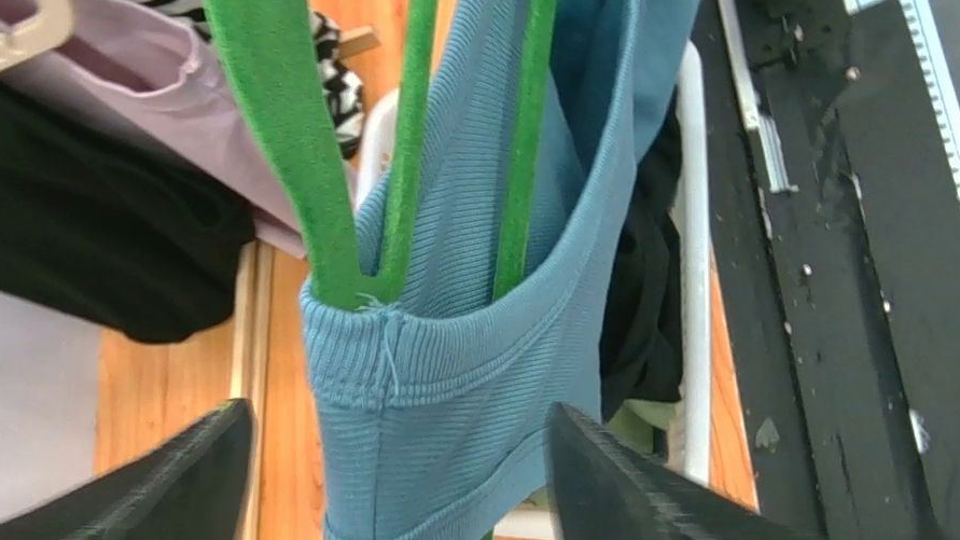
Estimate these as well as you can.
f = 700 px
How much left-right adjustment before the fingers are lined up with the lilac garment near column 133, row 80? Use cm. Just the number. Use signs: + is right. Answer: -16.3
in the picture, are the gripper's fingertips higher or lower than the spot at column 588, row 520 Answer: higher
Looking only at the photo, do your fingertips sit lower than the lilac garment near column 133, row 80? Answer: yes
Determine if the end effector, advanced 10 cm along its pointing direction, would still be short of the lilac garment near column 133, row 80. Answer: yes
